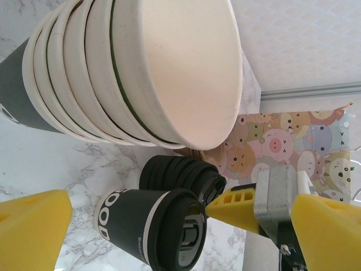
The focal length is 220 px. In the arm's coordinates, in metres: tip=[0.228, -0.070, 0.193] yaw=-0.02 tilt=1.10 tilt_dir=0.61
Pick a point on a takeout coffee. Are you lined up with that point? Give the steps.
Takeout coffee: pixel (132, 223)
Going straight down, the gripper lands at: (6, 170)
Gap right in the picture ≈ 0.082 m
Gap up in the picture ≈ -0.055 m
Picture right, in the arm's axes = (cos(yaw), sin(yaw)) = (cos(-0.02), sin(-0.02)) = (1.000, -0.020)
Picture up, in the arm's axes = (-sin(yaw), cos(yaw)) = (0.020, 1.000)
Move = gap right × picture right + gap up × picture up = 0.082 × (1.000, -0.020) + (-0.055) × (0.020, 1.000) = (0.081, -0.057) m
Target = tip + move = (0.228, -0.070) + (0.081, -0.057) = (0.309, -0.127) m
Distance to move = √(0.081² + (-0.057)²) = 0.099 m
Lined up (within 0.02 m)? 0.099 ≥ 0.02, so no
